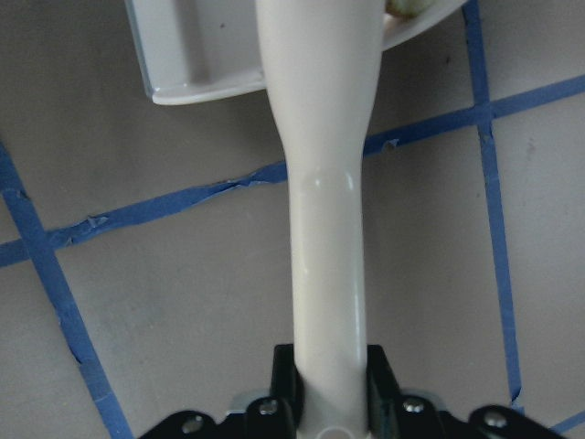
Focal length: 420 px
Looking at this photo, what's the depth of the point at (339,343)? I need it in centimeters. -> 12.3 centimeters
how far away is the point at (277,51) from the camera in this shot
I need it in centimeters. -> 11.3 centimeters
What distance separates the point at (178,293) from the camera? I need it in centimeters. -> 21.3 centimeters
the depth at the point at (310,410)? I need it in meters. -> 0.126 meters
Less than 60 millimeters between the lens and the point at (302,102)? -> Nope
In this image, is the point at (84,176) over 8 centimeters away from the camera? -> Yep
